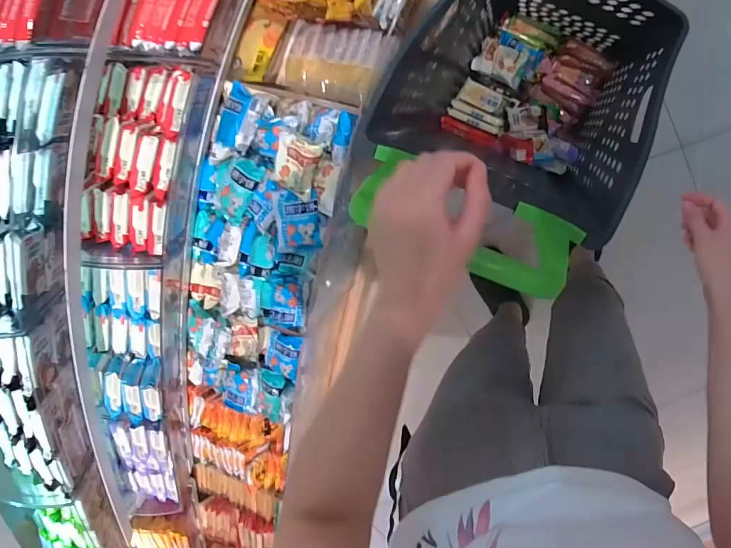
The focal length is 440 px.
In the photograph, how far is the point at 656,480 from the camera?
0.358 metres

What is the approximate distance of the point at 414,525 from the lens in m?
0.371

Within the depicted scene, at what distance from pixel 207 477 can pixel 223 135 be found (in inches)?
35.78

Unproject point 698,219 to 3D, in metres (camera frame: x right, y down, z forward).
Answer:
(0.340, -0.072, 0.361)

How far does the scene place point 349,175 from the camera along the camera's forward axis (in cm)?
73.6

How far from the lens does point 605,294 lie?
0.669m

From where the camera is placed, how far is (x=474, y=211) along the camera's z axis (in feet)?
1.015

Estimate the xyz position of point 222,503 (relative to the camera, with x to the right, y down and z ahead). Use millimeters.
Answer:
(-456, 615, 1090)

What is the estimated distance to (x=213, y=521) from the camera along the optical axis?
3.627 feet

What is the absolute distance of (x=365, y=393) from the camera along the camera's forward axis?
33.1 cm

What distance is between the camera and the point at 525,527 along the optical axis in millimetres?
260

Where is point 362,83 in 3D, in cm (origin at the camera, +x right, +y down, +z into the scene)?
(-2.4, -32.9, 71.6)

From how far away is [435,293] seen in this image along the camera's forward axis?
12.51 inches
